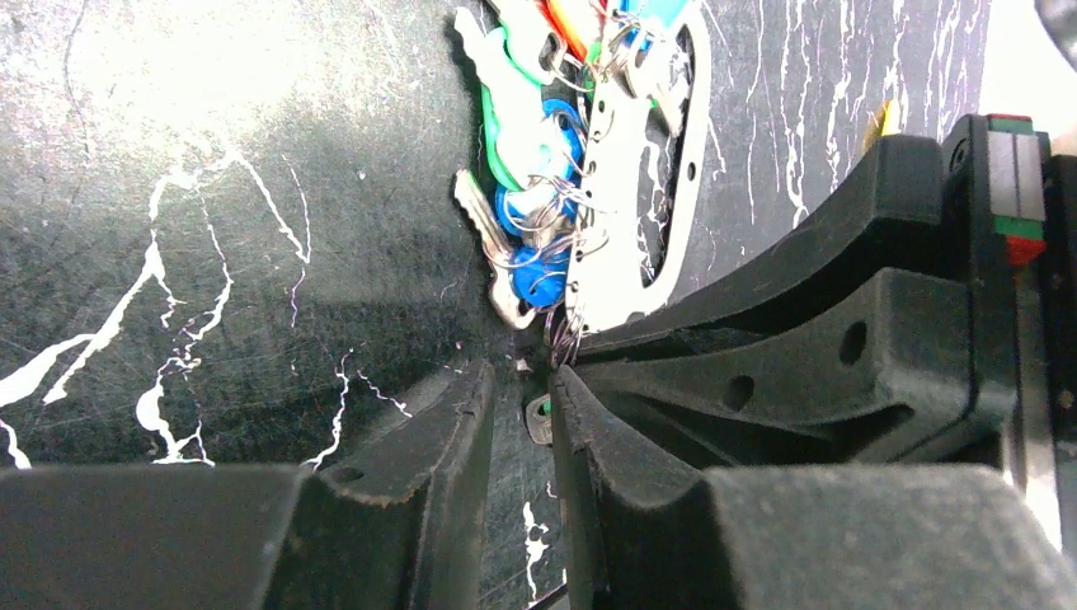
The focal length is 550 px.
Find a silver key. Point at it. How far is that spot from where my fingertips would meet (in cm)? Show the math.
Where the fingertips would meet: pixel (519, 375), depth ≈ 14.9 cm
Silver key: pixel (469, 196), depth ≈ 16.3 cm
Forward = object depth − fingertip depth = 16.3 − 14.9 = 1.4 cm
Right of the fingertips ≈ -1.5 cm
Down from the fingertips ≈ -5.2 cm
Straight-line distance = √(forward² + right² + down²) = √(1.4² + (-1.5)² + (-5.2)²) = 5.6 cm
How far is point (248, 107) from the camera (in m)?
0.12
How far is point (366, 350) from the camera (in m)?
0.15
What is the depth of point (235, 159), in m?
0.12
